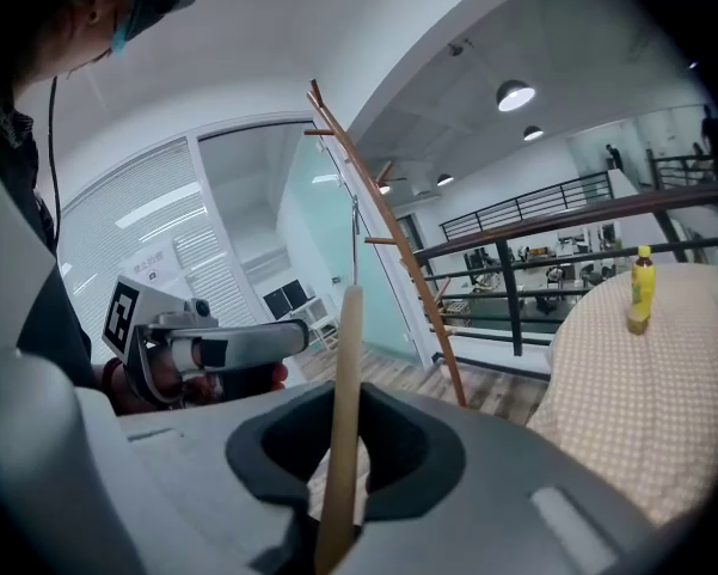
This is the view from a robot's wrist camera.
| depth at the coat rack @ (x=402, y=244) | 0.515 metres |
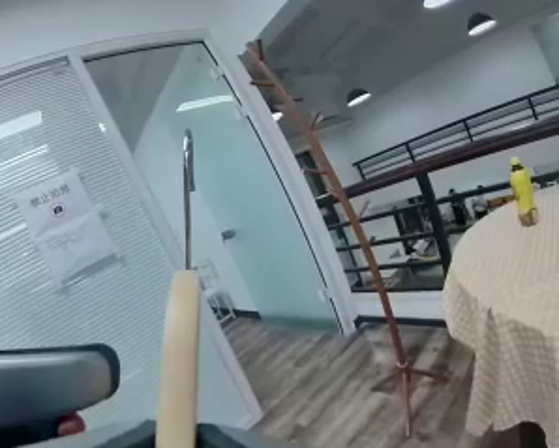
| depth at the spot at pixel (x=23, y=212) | 0.931 metres |
